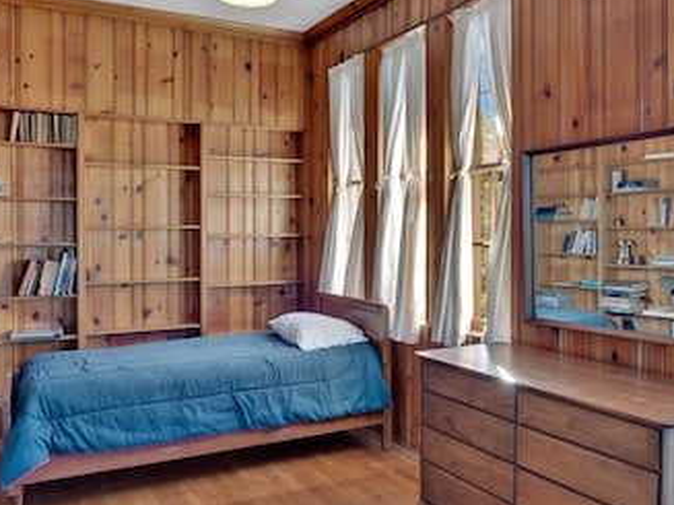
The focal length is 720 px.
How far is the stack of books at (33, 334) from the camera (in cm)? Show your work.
Endpoints: (8, 337), (64, 332)
Actual size: about 36.0 cm
Size in pixels = sqrt((64 - 8)^2 + (337 - 332)^2) = 56 px
Distance = focal length * actual size / size in pixels = 720 * 36.0 / 56 = 462.9 cm
